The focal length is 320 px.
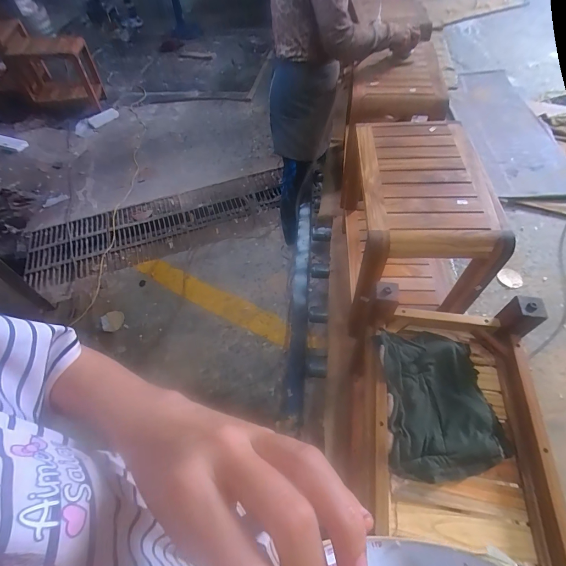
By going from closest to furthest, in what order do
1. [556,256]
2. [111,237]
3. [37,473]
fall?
1. [37,473]
2. [556,256]
3. [111,237]

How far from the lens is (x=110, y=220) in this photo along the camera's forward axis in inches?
82.14

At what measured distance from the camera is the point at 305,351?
117.0 cm

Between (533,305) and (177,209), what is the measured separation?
6.558 feet

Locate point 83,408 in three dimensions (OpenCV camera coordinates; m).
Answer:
(-0.154, 0.096, 0.245)

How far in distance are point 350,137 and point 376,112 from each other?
279mm

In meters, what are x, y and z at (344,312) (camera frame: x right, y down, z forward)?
(0.213, 0.101, 1.097)

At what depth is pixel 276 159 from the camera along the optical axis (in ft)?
7.248

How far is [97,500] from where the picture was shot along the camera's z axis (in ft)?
0.547

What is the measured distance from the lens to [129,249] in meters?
1.947

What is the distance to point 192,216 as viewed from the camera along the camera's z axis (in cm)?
211.0

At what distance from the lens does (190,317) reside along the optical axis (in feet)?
5.392

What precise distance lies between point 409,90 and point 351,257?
1.836ft

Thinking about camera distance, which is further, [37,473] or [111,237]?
[111,237]

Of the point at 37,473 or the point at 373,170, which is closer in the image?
the point at 37,473

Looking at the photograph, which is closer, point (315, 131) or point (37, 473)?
point (37, 473)

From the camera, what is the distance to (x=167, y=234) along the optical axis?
6.504 ft

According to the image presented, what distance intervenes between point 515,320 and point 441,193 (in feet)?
1.081

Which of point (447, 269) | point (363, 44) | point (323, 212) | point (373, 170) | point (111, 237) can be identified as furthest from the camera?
point (111, 237)

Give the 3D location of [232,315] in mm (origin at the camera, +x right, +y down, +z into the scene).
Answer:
(-262, 166, 1638)

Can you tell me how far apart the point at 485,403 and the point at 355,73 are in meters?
1.134

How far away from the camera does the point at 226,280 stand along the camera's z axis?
1.778m

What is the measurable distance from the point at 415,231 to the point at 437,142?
346mm
